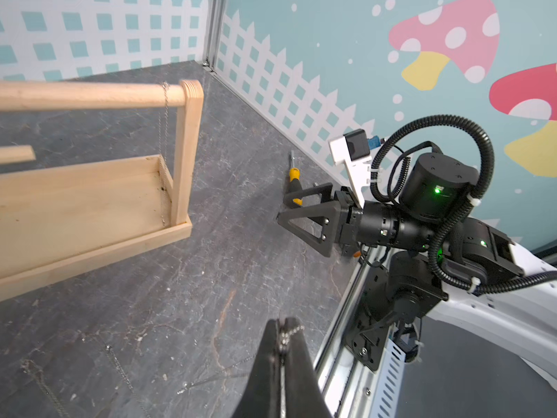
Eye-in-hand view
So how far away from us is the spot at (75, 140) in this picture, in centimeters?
41.7 centimeters.
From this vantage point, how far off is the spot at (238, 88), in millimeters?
782 millimeters.
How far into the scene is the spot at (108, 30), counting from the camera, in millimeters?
513 millimeters.
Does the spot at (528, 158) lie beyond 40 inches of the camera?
No.
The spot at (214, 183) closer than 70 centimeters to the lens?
Yes.
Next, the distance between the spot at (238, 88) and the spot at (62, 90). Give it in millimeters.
687 millimeters.
